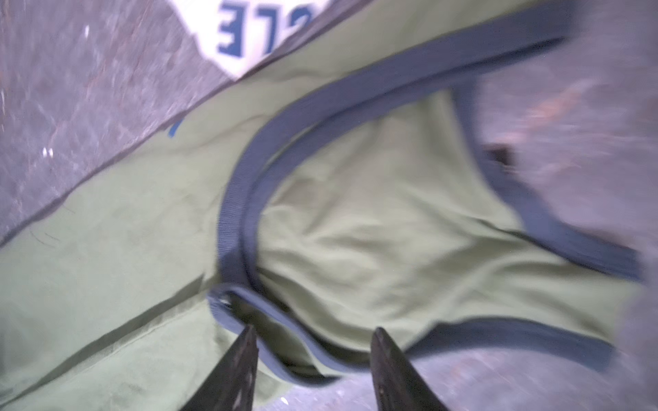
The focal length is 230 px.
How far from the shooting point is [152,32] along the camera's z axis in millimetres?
176

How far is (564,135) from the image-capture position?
0.141m

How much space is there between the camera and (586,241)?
14.7 centimetres

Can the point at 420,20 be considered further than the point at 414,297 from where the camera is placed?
No

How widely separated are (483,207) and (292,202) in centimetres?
13.2

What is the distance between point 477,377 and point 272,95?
0.251m

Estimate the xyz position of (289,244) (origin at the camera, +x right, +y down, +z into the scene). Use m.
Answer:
(-0.021, 0.028, 0.182)

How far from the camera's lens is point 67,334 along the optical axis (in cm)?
24.4

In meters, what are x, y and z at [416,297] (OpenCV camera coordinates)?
(0.075, 0.064, 0.171)

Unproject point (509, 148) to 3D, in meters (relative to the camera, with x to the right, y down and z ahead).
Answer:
(0.123, -0.034, 0.147)

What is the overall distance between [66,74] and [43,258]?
172 mm

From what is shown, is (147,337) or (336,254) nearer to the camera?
(336,254)

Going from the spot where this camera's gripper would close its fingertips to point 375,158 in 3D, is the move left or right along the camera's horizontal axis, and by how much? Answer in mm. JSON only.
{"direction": "right", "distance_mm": 42}

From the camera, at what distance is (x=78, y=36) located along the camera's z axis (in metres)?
0.187

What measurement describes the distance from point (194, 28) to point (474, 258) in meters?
0.229

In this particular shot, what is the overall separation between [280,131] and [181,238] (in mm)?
122

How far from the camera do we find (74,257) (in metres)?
0.225

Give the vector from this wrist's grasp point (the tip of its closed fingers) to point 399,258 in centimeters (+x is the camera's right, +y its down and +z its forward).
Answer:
(6.2, -1.4, 7.3)

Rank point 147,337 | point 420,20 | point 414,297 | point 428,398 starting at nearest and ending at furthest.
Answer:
point 428,398
point 420,20
point 414,297
point 147,337

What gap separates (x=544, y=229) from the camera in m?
0.150

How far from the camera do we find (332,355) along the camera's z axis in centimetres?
18.2

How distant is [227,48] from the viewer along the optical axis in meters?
0.138

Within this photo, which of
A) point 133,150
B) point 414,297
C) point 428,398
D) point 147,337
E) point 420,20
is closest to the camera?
point 428,398

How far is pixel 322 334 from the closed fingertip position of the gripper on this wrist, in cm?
10.6

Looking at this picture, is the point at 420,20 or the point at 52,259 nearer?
the point at 420,20

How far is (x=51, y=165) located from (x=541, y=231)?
401mm

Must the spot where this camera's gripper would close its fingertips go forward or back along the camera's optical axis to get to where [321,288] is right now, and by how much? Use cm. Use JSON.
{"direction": "forward", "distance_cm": 8.9}
